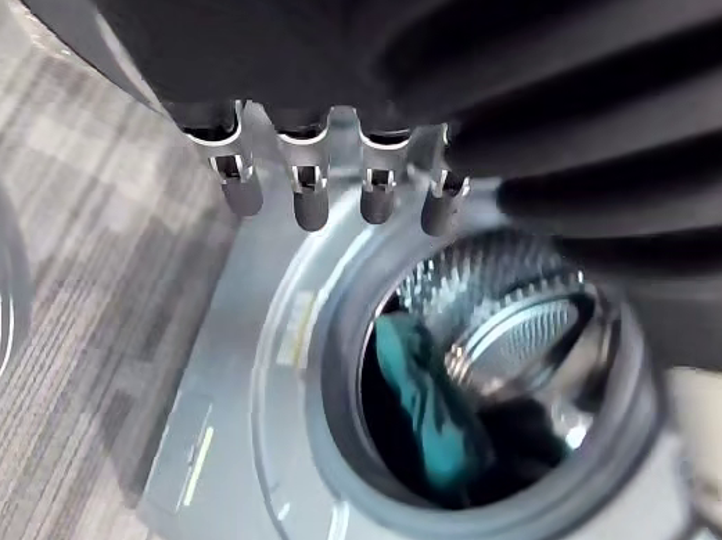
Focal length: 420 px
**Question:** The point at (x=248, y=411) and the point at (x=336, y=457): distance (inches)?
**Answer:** 5.4 inches

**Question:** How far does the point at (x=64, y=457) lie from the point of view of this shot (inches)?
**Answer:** 20.9 inches

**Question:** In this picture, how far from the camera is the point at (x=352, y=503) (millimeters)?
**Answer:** 379 millimeters

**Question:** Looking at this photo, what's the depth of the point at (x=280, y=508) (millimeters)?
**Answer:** 433 millimeters

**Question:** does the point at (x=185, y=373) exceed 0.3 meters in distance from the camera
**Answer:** yes

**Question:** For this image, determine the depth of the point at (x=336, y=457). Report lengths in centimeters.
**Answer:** 42.1 centimeters

